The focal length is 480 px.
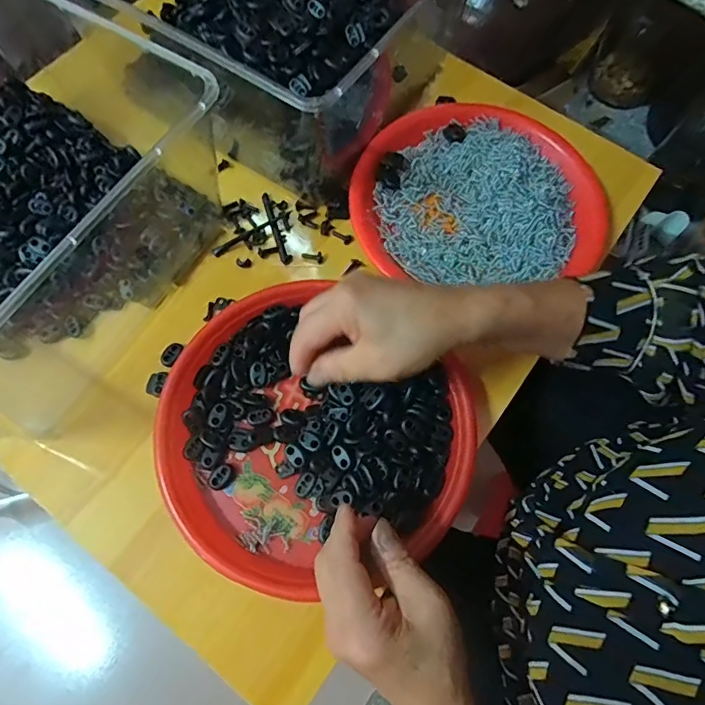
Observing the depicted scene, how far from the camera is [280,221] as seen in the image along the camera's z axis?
45.9 centimetres

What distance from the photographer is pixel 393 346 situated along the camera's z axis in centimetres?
28.3

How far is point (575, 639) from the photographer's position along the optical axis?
249mm

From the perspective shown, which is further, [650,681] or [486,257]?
[486,257]

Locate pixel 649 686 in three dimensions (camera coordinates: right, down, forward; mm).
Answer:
(136, 153, 221)

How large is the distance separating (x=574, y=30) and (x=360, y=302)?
1086 millimetres

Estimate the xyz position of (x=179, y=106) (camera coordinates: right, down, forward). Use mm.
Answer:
(-173, -245, 482)

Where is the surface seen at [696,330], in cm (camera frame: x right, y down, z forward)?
(22.7, -1.4, 31.8)

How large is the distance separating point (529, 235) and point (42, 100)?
18.57 inches

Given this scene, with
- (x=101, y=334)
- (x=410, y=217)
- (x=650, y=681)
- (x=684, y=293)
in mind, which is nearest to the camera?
(x=650, y=681)

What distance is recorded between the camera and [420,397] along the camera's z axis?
376 mm

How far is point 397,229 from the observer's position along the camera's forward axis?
0.451 meters

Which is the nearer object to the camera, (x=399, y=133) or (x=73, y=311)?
(x=73, y=311)

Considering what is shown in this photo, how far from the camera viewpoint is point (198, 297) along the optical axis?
430 mm

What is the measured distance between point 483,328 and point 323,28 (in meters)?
0.347

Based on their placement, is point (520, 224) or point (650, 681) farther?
point (520, 224)

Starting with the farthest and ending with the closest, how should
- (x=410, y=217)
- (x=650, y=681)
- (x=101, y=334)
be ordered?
(x=410, y=217) > (x=101, y=334) > (x=650, y=681)

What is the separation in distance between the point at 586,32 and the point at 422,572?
46.13 inches

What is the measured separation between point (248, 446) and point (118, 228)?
0.227 meters

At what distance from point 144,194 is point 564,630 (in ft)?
1.518

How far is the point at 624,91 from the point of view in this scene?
1.130 metres

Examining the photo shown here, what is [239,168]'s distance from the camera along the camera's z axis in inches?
18.88

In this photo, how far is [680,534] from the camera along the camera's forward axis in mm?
236
